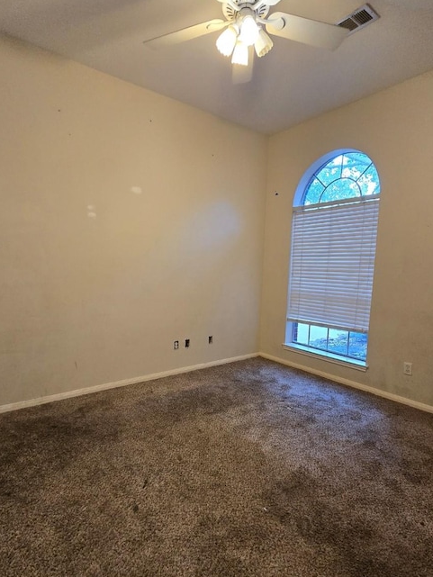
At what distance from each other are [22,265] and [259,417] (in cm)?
234

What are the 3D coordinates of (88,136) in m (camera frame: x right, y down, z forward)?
(-1.15, -1.34, 2.82)

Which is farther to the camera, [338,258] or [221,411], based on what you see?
[338,258]

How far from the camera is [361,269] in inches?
126

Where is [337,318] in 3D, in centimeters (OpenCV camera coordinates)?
(133, 35, 340)

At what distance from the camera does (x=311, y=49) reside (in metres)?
2.46

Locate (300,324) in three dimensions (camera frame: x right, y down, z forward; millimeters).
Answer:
(1075, 482, 3932)

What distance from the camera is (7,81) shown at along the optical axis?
2.44 metres

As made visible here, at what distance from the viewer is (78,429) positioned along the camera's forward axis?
2.22m

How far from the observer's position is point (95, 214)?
2877mm

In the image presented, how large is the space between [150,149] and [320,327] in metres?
2.70

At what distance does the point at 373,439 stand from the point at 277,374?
4.68ft

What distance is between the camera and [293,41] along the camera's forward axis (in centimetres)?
239

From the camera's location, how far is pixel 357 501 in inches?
61.8

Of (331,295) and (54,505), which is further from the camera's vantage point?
(331,295)

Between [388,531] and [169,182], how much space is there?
3262 mm

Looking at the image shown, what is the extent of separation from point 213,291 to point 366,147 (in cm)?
216

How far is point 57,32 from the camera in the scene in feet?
7.84

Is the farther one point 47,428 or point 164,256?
point 164,256

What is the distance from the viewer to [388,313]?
9.72 feet

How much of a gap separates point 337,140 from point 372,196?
29.6 inches

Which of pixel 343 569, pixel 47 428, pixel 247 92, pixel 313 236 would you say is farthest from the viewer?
pixel 313 236

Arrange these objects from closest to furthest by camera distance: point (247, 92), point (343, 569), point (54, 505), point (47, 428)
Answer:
point (343, 569)
point (54, 505)
point (47, 428)
point (247, 92)
